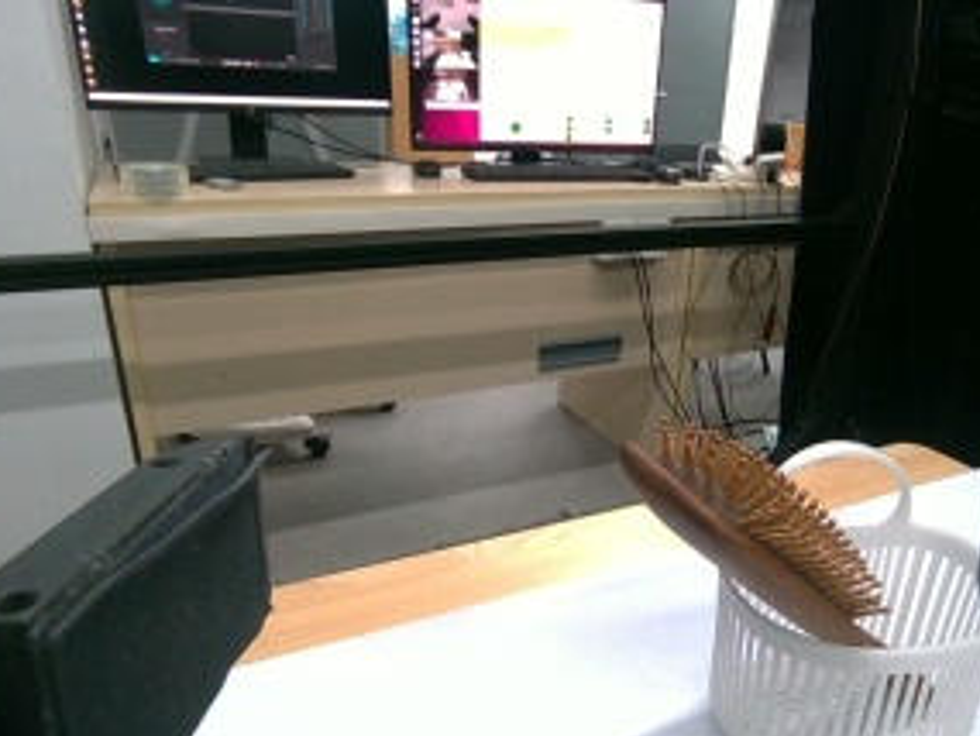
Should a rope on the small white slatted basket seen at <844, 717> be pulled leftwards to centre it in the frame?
Yes

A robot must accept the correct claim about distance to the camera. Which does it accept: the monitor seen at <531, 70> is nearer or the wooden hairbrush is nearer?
The wooden hairbrush is nearer

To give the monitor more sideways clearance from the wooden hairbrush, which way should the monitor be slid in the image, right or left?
Left

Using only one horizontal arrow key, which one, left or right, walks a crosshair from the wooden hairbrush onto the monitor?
Left

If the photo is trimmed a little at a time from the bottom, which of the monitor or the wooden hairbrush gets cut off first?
The wooden hairbrush

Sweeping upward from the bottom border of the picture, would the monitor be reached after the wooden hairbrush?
Yes

